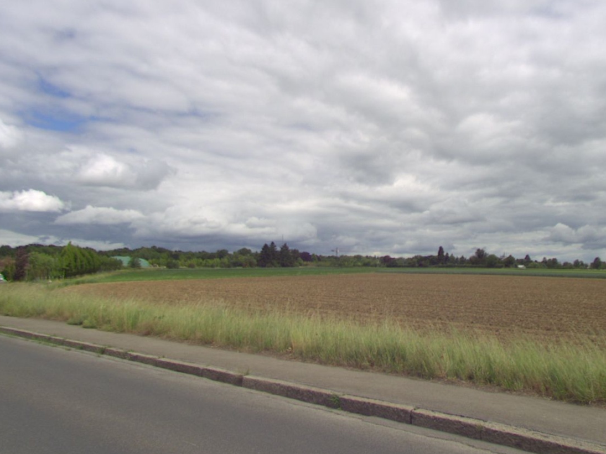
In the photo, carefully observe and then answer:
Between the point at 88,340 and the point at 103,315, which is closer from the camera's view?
the point at 88,340

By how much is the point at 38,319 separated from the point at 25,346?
618 cm

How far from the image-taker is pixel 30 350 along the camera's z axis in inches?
442

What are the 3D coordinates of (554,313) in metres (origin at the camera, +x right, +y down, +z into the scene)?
(15.08, 5.05, 31.73)

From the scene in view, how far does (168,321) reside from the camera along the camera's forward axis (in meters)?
13.0

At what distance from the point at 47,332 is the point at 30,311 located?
5442 millimetres

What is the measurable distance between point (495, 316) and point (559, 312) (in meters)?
6.14

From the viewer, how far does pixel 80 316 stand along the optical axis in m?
15.9

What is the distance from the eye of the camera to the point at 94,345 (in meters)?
11.0

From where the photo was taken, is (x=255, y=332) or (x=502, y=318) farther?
(x=502, y=318)

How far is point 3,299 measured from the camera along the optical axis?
21140 millimetres

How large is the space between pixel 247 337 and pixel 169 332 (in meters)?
2.74

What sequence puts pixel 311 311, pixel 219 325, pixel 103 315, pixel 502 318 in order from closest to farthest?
pixel 219 325 < pixel 103 315 < pixel 502 318 < pixel 311 311

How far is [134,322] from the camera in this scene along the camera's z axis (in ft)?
45.6

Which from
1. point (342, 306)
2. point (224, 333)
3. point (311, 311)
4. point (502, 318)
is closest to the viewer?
point (224, 333)

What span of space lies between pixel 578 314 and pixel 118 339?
2786cm

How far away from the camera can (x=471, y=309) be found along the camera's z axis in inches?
1364

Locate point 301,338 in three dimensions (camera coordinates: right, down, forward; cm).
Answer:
(0, 192, 970)

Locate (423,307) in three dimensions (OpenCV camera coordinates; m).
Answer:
(8.06, 5.21, 36.13)

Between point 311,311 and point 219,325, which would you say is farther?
point 311,311

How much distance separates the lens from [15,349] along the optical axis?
11.3 metres

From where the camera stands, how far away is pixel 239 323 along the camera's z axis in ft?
37.4

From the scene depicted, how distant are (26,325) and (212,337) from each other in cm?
733
